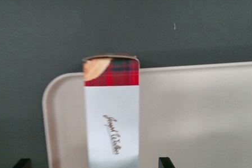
Relative to the gripper, how far over to the left or right is the tray at (209, 120)? I need it in metres. right 0.122
How distant is the red cookie box at (112, 120) from the gripper fingertips? I need it in metres. Just the number. 0.041
How far is the tray at (209, 120) from the tool's pointing line, up or down, in the wrist camera image? I need it in metres. up 0.006
How far forward along the gripper's pointing direction does the tray at (209, 120) sit relative to the gripper's fingertips? I need it in metres. Just the number. 0.076
